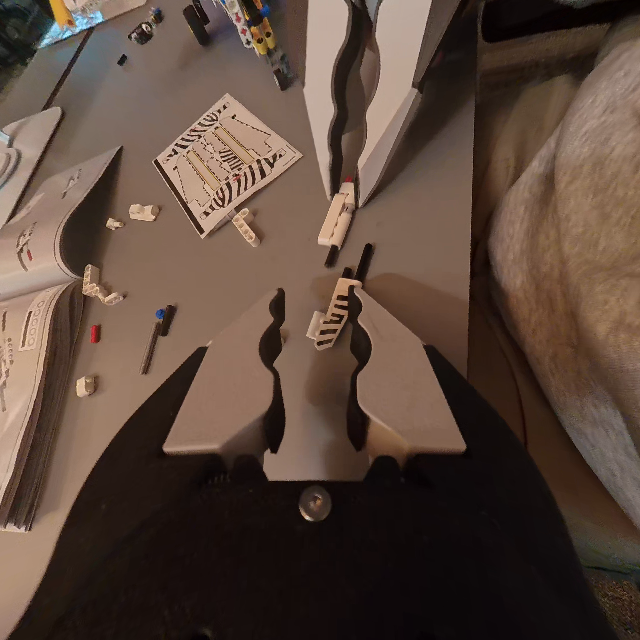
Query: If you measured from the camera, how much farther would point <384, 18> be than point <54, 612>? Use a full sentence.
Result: The depth of point <384, 18> exceeds that of point <54, 612> by 87 mm.
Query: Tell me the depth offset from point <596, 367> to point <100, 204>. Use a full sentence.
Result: Subtracting the depth of point <596, 367> from that of point <100, 204> gives 155 mm.
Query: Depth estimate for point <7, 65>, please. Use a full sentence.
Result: The depth of point <7, 65> is 3048 mm.
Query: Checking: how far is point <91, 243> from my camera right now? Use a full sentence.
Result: Measured from the camera, point <91, 243> is 268 mm away.
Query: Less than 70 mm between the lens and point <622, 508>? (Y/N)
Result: N.
